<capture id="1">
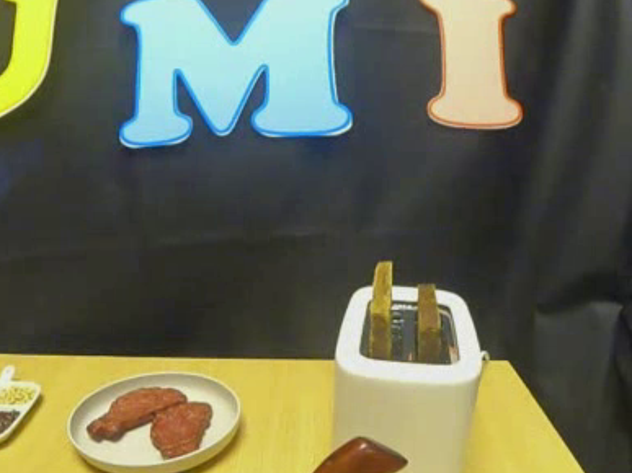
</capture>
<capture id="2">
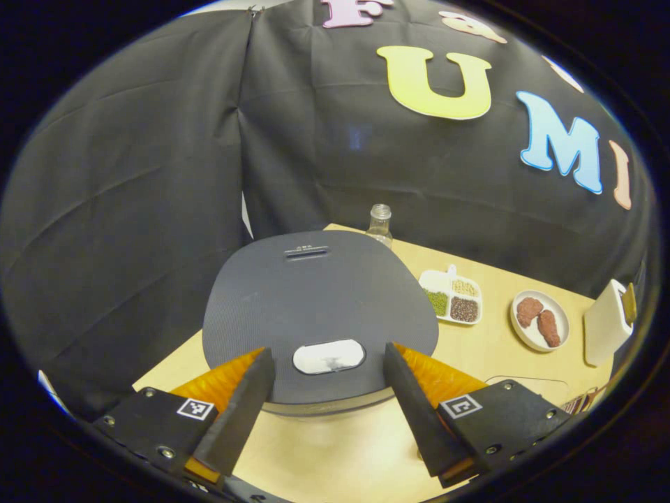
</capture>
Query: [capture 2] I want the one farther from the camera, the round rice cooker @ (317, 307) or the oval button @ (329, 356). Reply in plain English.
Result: Comparing the round rice cooker @ (317, 307) with the oval button @ (329, 356), the object at greater depth is the round rice cooker.
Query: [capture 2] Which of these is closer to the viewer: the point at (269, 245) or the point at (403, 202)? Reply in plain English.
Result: Measured from the camera, the closer of the point at (269, 245) and the point at (403, 202) is the point at (269, 245).
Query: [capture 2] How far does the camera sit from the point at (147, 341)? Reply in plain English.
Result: The distance between the lens and the point at (147, 341) is 0.585 m.
